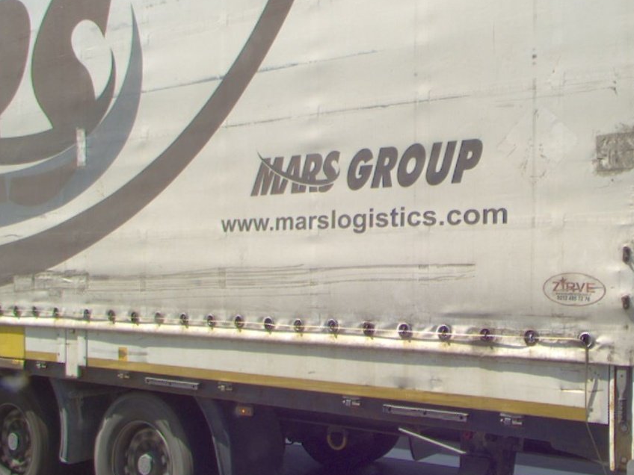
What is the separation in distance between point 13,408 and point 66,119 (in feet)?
6.92

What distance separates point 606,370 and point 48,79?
3836 millimetres

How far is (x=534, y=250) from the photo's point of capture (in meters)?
2.92

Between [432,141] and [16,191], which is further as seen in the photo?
[16,191]

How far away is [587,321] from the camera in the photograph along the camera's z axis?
9.05 ft

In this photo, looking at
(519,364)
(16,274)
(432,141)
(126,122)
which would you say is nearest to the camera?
(519,364)

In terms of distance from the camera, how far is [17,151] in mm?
5027

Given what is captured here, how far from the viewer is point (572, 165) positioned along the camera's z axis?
285 cm

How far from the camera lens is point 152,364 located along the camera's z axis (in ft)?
13.8

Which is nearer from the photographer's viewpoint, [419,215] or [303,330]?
[419,215]

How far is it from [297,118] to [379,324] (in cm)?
106

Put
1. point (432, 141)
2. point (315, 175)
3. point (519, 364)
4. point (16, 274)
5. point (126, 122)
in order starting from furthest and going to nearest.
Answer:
point (16, 274) > point (126, 122) > point (315, 175) > point (432, 141) > point (519, 364)

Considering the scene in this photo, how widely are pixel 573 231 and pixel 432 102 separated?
2.73 feet

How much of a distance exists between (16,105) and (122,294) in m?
1.60

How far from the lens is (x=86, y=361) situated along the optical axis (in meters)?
4.59

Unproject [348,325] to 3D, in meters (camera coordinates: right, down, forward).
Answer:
(0.15, 0.40, 3.44)

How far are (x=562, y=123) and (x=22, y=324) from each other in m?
3.67

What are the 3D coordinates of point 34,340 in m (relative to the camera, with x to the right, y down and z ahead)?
(-1.81, 0.64, 4.88)

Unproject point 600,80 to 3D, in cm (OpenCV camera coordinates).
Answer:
(111, -59, 280)

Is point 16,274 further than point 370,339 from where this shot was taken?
Yes

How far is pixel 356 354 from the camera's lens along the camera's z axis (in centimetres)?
340

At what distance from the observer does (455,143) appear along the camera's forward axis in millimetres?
3140

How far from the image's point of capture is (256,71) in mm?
3843
